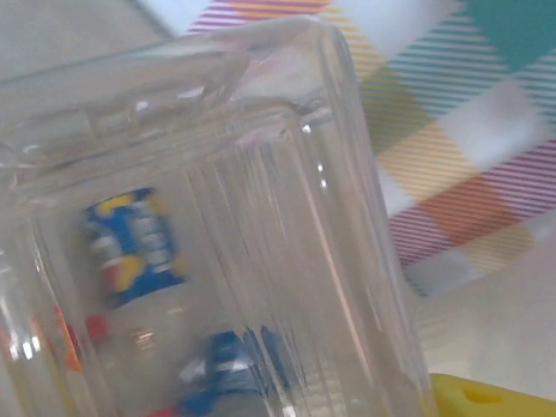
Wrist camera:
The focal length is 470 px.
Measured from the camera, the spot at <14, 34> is 40.6 cm away.
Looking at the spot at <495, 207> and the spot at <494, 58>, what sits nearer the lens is the spot at <494, 58>.
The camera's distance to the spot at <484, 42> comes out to 46.9 cm.
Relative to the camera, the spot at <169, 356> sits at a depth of 36.1 cm.
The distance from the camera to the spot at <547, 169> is 53.6 cm.
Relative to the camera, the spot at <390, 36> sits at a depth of 49.0 cm.
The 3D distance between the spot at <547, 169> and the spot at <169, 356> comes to 44.8 cm.
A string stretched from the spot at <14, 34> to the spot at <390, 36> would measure 35.9 cm.
